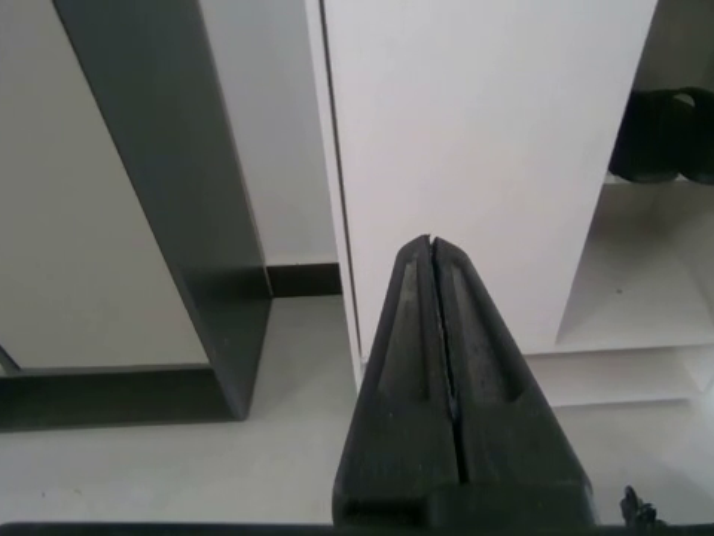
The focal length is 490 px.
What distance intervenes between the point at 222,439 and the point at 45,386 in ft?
0.951

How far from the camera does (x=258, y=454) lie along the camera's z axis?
70.6 cm

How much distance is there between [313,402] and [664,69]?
2.334ft

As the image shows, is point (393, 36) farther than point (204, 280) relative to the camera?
No

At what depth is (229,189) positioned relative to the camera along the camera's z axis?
72.9 centimetres

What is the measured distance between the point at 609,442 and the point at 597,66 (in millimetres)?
531

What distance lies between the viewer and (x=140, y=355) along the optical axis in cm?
64.3

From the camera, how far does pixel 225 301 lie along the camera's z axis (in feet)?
2.280

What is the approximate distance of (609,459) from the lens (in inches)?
26.01

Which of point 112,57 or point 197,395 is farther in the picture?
point 197,395

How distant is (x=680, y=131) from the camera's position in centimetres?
55.6

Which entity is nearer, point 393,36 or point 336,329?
point 393,36

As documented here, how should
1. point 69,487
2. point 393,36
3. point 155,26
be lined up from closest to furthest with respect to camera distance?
1. point 393,36
2. point 155,26
3. point 69,487

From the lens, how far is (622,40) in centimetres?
38.4

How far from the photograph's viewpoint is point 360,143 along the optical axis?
450 mm

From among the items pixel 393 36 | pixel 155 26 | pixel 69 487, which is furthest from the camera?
pixel 69 487

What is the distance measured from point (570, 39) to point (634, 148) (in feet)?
0.725

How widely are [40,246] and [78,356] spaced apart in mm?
179

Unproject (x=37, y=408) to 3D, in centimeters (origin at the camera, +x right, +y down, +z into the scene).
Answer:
(-47.7, 21.1, 76.1)

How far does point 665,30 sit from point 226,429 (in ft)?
2.751

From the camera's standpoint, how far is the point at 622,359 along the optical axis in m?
0.733

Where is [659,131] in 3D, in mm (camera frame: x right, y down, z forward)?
(363, -164, 559)

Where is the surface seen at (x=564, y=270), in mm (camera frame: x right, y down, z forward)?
(237, 2, 542)
